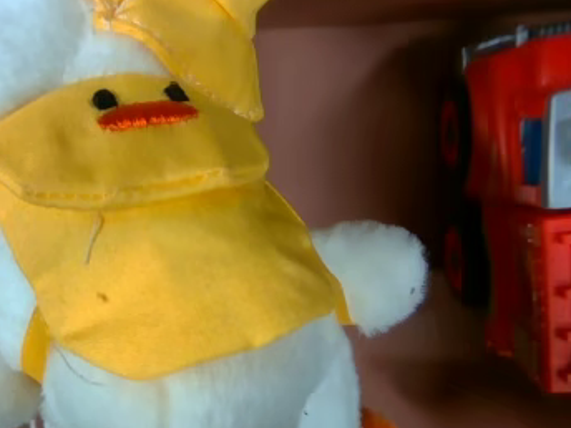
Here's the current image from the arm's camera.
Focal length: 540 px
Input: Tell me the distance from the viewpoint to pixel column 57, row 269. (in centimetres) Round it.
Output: about 6 centimetres
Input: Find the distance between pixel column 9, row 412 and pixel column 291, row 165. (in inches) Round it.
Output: about 6 inches
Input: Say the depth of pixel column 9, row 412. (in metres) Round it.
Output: about 0.08 metres
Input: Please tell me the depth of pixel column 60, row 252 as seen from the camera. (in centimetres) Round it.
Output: about 6 centimetres
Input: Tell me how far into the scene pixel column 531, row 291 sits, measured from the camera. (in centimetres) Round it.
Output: about 15 centimetres
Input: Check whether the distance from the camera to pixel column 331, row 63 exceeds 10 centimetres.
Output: yes
